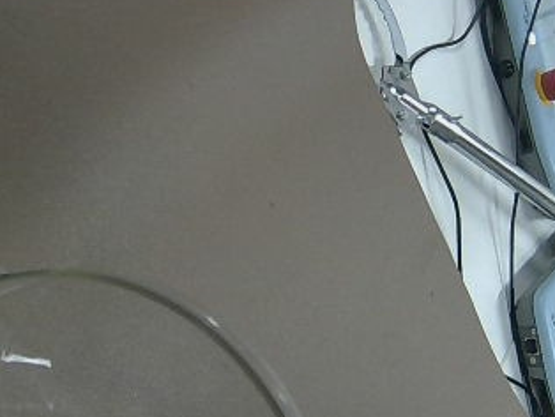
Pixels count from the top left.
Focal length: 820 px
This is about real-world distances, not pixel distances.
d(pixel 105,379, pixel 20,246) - 0.048 m
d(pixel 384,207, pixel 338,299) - 0.064 m
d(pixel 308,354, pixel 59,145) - 0.134 m
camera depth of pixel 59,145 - 0.251 m
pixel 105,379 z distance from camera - 0.244 m
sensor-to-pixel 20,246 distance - 0.231 m
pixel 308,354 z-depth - 0.326 m
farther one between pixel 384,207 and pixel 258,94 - pixel 384,207
